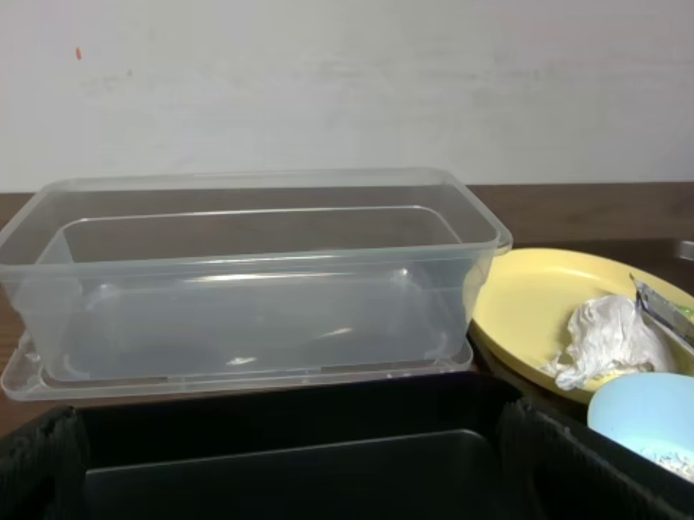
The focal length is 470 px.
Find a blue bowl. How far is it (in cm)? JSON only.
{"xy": [667, 413], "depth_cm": 25.9}
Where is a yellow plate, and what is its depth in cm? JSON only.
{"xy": [544, 280], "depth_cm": 41.9}
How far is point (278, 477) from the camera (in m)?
0.259
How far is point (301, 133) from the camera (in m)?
0.566
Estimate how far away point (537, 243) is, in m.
0.484
